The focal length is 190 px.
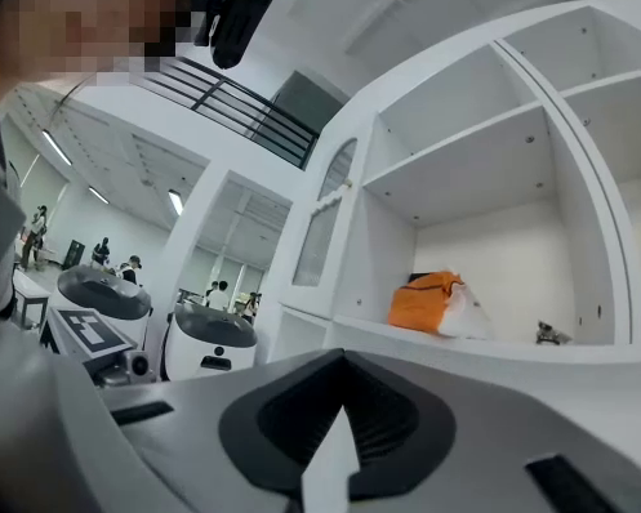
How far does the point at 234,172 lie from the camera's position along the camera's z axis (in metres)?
1.85

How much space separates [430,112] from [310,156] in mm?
2307

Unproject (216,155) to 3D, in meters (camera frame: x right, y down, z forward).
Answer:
(-1.085, -1.008, 1.758)

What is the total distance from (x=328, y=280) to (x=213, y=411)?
0.35 meters

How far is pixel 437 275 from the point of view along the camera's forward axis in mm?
231

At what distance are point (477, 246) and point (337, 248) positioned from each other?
32.2 cm

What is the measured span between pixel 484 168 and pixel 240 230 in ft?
13.43

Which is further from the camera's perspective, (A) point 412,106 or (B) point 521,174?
(A) point 412,106

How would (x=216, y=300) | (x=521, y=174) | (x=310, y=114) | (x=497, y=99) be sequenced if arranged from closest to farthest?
(x=521, y=174), (x=497, y=99), (x=310, y=114), (x=216, y=300)

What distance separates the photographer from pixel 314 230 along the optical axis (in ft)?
1.89

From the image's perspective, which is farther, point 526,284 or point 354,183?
point 354,183

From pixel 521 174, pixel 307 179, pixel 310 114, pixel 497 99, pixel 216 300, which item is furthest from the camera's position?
pixel 216 300

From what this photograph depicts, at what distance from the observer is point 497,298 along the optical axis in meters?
0.29

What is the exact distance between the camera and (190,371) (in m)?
0.86

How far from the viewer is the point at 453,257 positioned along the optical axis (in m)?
0.40

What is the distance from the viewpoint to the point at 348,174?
0.48m

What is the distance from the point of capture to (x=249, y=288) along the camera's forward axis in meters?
6.38

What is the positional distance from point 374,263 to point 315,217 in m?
0.27

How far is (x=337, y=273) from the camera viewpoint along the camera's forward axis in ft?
1.23

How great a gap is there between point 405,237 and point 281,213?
2.45 metres

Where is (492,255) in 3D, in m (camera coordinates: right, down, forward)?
(0.363, 0.001, 0.321)

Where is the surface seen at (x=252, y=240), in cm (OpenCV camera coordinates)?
(-153.6, -35.4, 431.1)
